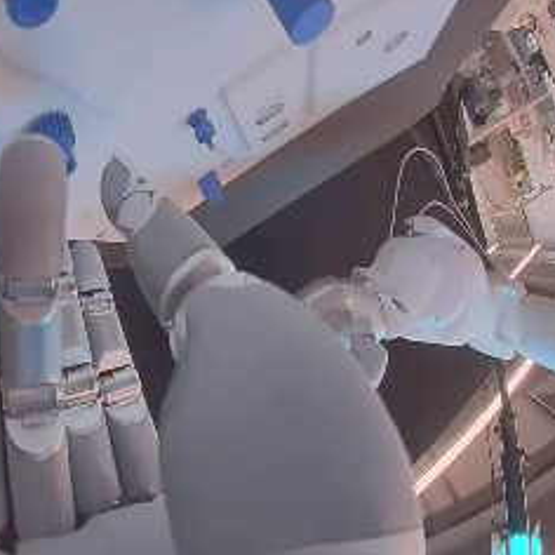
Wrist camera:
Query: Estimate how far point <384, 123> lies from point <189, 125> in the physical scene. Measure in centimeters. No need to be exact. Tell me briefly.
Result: Around 45 centimetres, point to point.
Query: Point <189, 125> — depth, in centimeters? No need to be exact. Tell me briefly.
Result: Around 21 centimetres.
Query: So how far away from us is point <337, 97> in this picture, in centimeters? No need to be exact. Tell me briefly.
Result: About 32 centimetres.
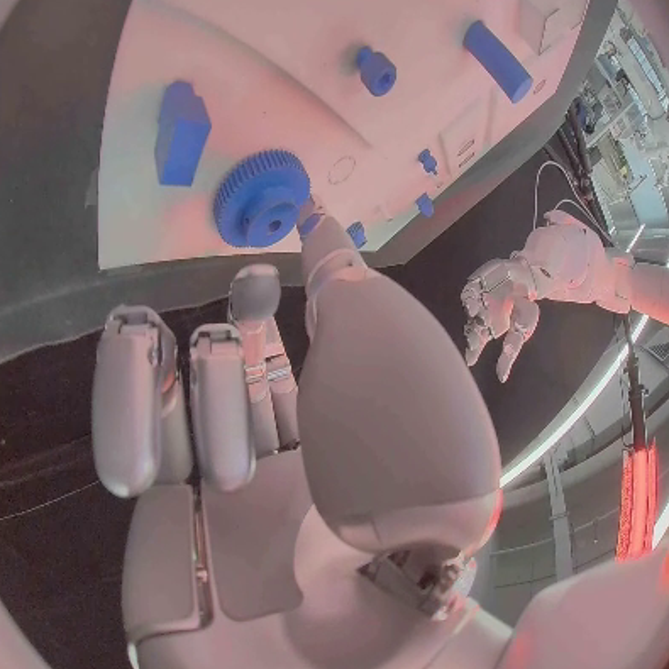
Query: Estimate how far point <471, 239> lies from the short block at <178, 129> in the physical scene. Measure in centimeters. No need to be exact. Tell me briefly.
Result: Around 84 centimetres, point to point.
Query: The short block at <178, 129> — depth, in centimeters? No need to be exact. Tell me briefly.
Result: Around 4 centimetres.
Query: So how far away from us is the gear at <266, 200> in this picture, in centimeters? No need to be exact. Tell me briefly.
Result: About 11 centimetres.
